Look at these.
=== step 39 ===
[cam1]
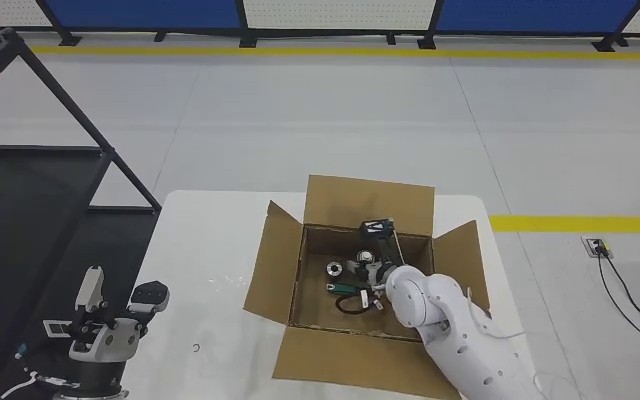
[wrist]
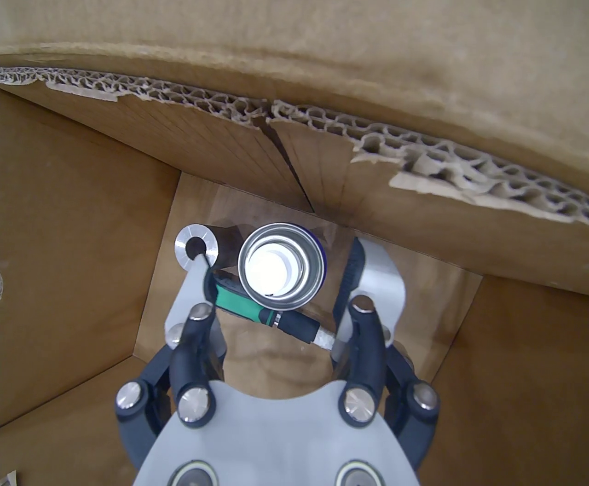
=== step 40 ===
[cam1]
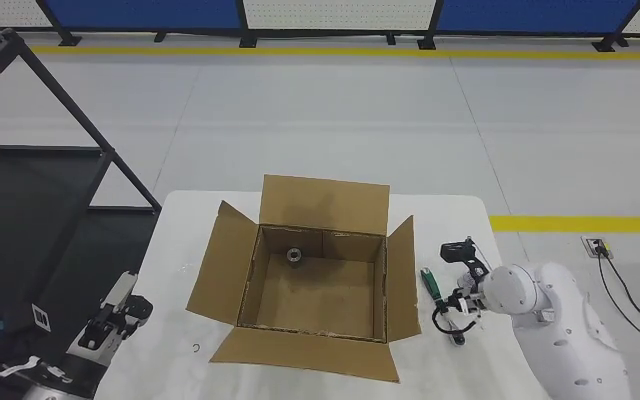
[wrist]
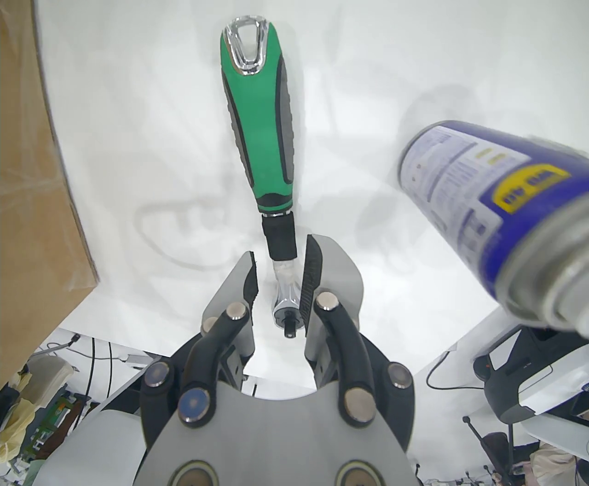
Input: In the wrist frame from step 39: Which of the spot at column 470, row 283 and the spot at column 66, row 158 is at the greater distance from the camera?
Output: The spot at column 470, row 283 sits farther back.
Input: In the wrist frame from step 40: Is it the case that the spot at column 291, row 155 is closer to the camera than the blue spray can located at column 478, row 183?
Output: No.
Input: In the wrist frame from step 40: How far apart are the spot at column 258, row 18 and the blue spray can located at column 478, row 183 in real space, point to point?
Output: 4.3 in
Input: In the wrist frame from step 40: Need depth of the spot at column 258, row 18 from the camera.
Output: Close to 3.5 in.
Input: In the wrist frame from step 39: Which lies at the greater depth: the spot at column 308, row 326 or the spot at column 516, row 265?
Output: The spot at column 308, row 326 is the farther one.
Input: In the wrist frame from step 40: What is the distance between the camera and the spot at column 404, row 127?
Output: I'd say 4.5 in.
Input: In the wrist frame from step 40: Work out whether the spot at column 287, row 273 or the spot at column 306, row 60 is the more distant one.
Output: The spot at column 287, row 273 is the more distant one.
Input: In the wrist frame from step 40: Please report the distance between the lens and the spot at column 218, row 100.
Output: It's 4.6 in away.
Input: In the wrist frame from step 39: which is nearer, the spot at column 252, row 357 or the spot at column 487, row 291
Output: The spot at column 487, row 291 sits closer.
